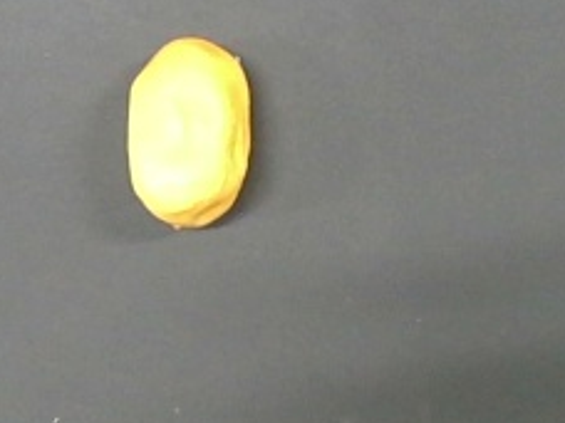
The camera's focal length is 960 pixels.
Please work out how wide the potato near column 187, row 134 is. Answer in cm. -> around 6.2 centimetres
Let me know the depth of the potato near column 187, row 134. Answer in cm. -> around 45.9 centimetres
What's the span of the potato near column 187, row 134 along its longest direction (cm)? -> around 9.4 centimetres
